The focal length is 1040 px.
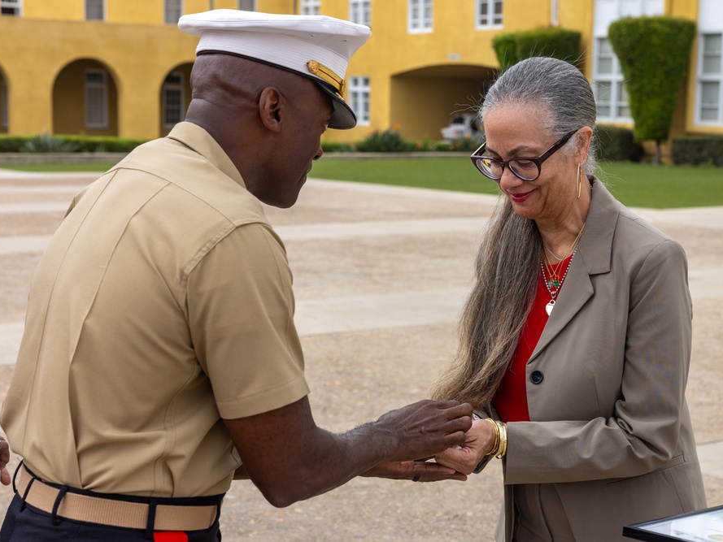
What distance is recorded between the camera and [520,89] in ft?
8.09

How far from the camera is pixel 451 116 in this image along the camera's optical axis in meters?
43.7

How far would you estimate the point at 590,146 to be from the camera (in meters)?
2.66

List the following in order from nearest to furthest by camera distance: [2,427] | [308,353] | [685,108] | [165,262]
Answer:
[165,262] → [2,427] → [308,353] → [685,108]

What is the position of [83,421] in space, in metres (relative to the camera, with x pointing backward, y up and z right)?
(-1.79, -0.26, -0.48)

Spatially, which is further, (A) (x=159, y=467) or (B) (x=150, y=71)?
(B) (x=150, y=71)

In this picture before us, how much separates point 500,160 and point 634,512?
2.95 ft

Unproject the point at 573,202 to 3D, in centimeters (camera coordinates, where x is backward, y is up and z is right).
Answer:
(-262, 17, 54)

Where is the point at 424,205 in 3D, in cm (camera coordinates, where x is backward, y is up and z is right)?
(-1835, 117, 111)

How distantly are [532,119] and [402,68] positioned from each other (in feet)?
136

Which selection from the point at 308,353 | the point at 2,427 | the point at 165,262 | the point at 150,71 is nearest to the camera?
the point at 165,262

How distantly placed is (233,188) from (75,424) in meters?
0.50

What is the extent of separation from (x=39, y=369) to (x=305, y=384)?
48 centimetres

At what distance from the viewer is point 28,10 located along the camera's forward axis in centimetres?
4249

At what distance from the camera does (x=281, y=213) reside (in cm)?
1677

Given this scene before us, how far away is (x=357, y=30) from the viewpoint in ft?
6.89

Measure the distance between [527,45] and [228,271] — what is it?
35.5 meters

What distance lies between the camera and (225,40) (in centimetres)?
198

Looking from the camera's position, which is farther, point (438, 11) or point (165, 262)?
point (438, 11)

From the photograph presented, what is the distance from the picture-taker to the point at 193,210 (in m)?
1.77

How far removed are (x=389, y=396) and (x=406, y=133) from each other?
1534 inches

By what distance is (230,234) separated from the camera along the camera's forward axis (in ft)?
5.71

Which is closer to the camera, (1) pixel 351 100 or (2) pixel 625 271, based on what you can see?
(2) pixel 625 271
